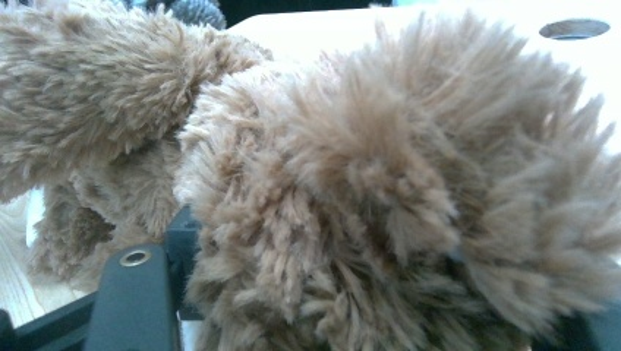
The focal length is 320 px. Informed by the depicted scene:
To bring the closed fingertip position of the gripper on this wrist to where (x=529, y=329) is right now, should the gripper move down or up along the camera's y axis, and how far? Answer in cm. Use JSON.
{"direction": "down", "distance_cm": 2.2}

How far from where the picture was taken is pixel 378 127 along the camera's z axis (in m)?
0.065

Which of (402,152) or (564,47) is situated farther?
(564,47)

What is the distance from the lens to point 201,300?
0.227 ft

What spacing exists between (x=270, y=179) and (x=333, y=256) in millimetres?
22

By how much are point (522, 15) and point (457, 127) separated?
0.372 metres

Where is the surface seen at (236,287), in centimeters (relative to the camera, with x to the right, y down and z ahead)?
(-1.6, 2.4, 6.8)

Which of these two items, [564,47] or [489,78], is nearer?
[489,78]

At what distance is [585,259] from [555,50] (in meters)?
0.291

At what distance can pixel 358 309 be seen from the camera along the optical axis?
0.064m

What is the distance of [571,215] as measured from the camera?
60 millimetres

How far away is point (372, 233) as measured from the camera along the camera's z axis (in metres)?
0.066

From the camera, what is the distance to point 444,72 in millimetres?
64

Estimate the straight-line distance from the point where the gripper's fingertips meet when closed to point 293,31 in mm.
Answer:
462

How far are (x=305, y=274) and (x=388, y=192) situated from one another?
2.4 cm

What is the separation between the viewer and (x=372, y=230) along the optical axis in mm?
66

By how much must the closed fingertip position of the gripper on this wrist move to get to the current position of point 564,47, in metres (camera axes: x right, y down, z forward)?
(0.207, -0.115, 0.156)

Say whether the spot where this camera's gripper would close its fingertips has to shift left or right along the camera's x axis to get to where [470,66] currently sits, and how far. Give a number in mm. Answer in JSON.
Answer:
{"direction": "right", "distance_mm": 23}

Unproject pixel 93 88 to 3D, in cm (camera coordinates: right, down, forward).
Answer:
(-7.7, -3.1, 11.2)

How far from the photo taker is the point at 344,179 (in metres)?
0.067

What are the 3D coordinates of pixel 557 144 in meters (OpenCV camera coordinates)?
(0.047, -0.006, 0.060)

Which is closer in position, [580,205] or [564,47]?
[580,205]

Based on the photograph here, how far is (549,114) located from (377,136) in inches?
1.28

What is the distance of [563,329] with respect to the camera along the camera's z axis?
2.33 inches

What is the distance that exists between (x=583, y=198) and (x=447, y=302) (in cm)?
3.3
